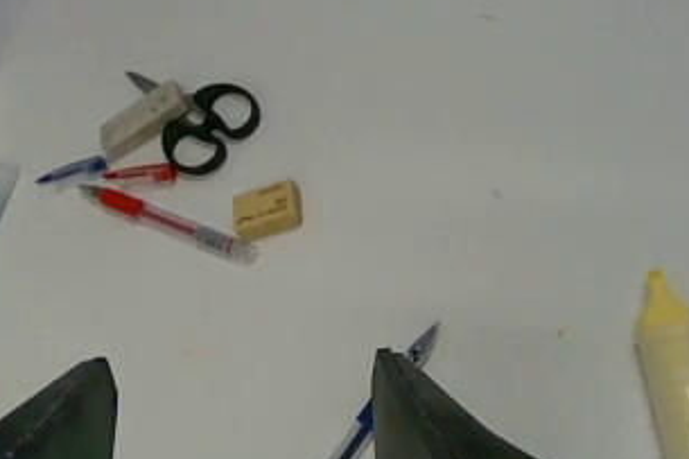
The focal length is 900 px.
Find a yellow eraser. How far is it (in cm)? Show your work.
Location: (272, 209)
Endpoints: (236, 221), (300, 201)
Size in pixels = √((300 - 236)² + (221 - 201)²) = 67 px
Real size ≈ 3.5 cm
Distance = focal length · real size / size in pixels = 900 · 3.5 / 67 = 47.0 cm
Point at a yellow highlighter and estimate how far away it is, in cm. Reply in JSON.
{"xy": [687, 405], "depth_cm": 31.4}
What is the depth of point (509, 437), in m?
0.349
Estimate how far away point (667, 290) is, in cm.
34.3
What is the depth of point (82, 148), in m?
0.540
